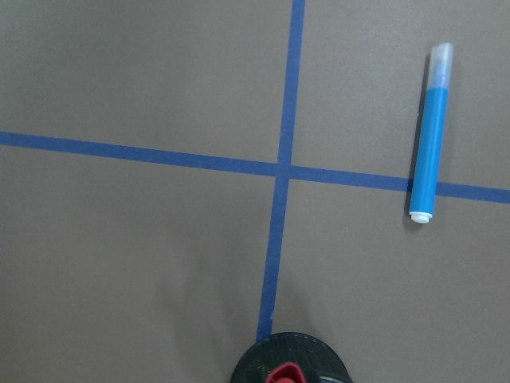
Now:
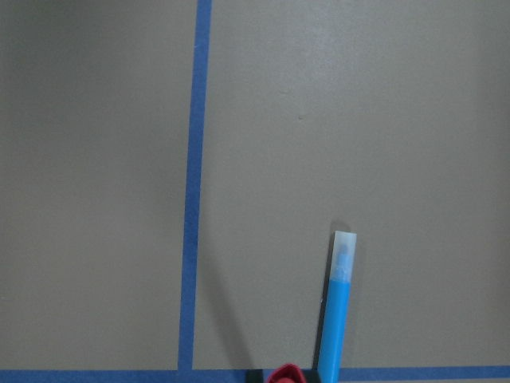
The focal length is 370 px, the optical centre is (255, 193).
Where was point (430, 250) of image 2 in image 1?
out of view
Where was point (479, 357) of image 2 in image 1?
out of view
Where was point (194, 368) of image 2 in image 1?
[292, 164]
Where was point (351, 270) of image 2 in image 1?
[448, 81]
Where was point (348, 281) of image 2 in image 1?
[446, 87]
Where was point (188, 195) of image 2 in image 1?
[293, 14]
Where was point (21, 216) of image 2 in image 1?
[155, 24]
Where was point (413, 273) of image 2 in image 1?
out of view
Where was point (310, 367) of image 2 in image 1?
[406, 178]
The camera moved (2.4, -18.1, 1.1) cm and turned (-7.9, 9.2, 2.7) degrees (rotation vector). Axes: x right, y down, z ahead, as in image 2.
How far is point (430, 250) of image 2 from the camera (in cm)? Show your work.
Same point in image 1: out of view, so can't triangulate
Estimated depth ≈ 28.4 cm
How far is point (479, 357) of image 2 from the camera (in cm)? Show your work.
Same point in image 1: out of view, so can't triangulate
Estimated depth ≈ 28.9 cm
